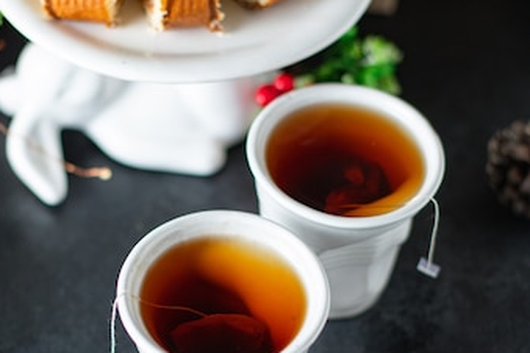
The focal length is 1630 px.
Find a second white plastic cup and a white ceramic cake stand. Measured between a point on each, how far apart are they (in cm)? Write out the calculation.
Second white plastic cup: pixel (333, 233), depth ≈ 72.5 cm
White ceramic cake stand: pixel (146, 63), depth ≈ 77.0 cm
Gap across the image ≈ 11.7 cm
Depth gap = 77.0 - 72.5 = 4.5 cm
Total distance = sqrt(gap across the image^2 + depth gap^2) = sqrt(11.7^2 + 4.5^2) = 12.5 cm
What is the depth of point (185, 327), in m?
0.703
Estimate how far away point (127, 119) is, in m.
0.846
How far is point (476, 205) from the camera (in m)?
0.844
